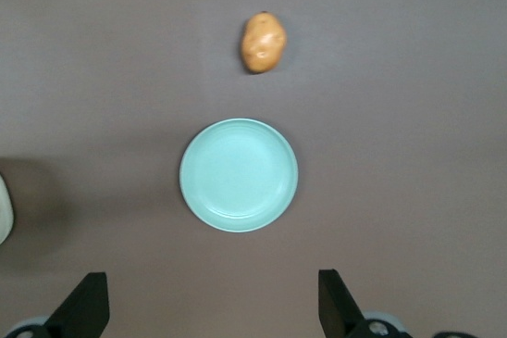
Question: For a two-finger grasp, how wide is the plate?
Answer: 7.9 inches

Question: For this image, determine the depth of the plate.
Answer: 24.4 inches

